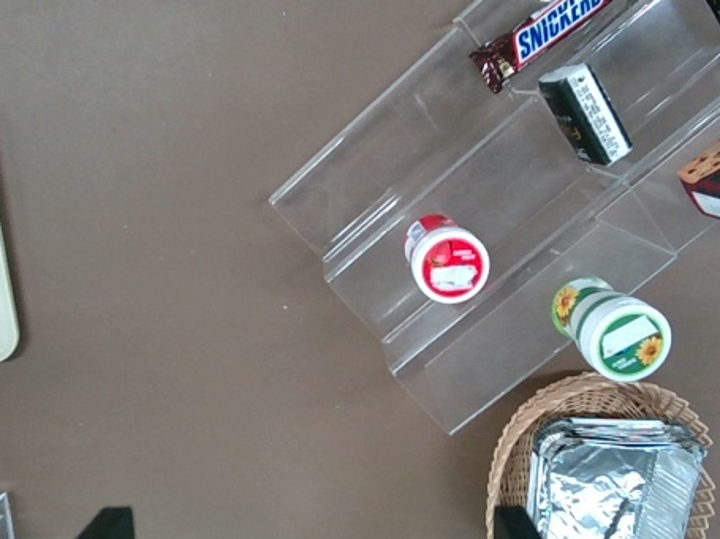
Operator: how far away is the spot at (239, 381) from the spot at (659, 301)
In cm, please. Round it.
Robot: about 42 centimeters
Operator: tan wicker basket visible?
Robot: yes
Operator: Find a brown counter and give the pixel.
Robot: (208, 111)
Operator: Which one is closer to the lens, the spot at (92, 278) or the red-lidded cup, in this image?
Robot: the red-lidded cup
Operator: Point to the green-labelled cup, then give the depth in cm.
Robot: (613, 329), 38 centimeters
